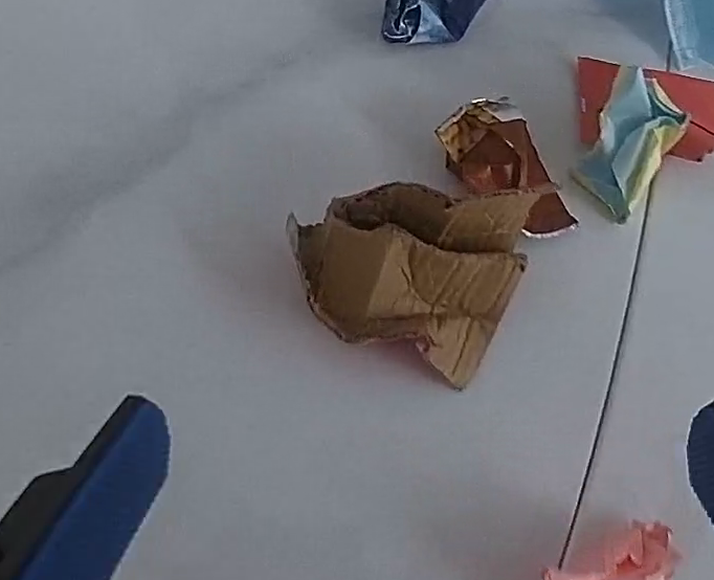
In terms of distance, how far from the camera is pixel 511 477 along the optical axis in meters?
0.220

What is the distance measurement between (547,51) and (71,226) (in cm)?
24.2

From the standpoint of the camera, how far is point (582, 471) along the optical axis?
22.3 centimetres

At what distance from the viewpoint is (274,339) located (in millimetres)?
234

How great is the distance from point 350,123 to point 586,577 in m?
0.203

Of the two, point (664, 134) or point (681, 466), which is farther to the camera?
point (664, 134)

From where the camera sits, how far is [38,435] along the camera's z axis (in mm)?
210

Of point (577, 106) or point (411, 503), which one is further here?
point (577, 106)

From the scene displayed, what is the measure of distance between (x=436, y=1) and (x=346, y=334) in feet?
0.571

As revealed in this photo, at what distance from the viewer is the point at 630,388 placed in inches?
9.32

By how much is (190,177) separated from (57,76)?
0.093m

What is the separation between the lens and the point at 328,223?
0.224 metres

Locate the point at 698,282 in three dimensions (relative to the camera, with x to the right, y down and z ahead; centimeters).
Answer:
(15.1, -0.1, 25.9)

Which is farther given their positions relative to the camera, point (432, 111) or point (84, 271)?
point (432, 111)

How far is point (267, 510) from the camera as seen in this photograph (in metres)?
0.209

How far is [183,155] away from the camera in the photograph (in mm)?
261

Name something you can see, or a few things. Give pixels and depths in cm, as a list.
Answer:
- counter (21, 79): 27.0 cm
- torn cardboard (414, 283): 22.8 cm
- crumpled pink paper (612, 576): 18.9 cm

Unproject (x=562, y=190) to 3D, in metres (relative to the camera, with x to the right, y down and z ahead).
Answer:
(0.090, -0.043, 0.271)
